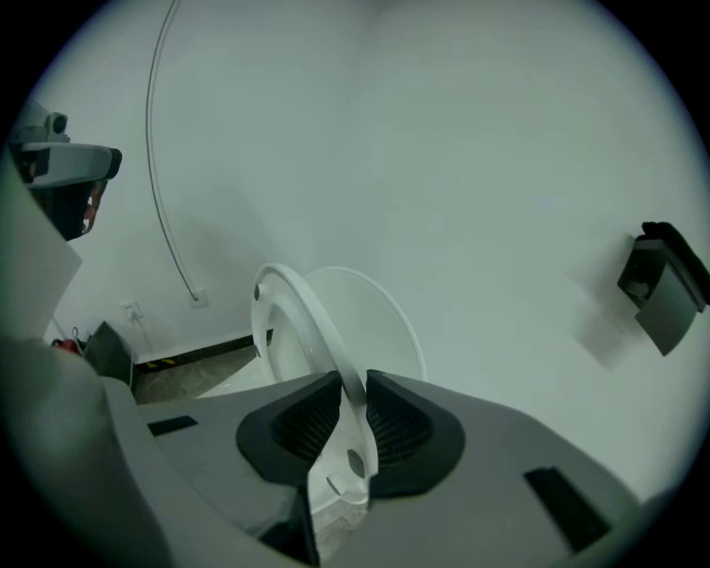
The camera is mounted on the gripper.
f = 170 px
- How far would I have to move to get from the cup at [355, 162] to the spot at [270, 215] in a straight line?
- not visible
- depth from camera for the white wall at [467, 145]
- about 290 mm
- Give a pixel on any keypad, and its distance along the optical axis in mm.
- not in this picture
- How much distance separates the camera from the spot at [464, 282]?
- about 376 mm
